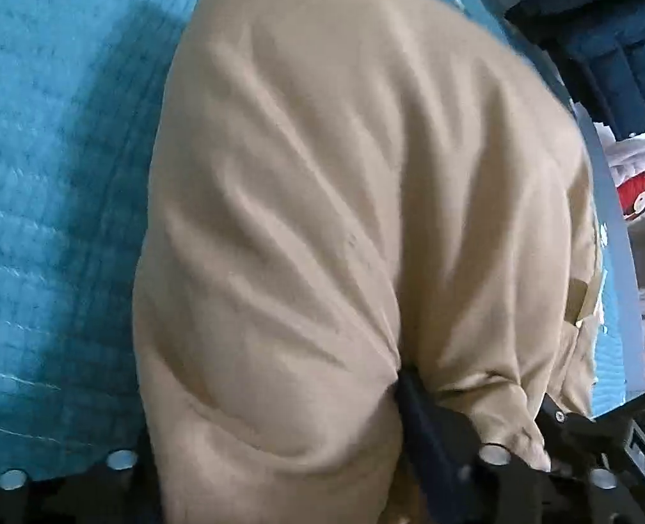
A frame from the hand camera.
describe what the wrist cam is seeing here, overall A bunched-up beige fabric item fills most of the view, lying on a blue quilted surface. Black gripper parts with round metal fasteners show along the bottom edge. Some dark, white and red items are partly visible at the right edge.
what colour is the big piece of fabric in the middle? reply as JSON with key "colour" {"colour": "beige"}
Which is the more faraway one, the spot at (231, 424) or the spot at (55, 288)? spot at (55, 288)
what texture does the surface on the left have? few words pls quilted, with stitched lines
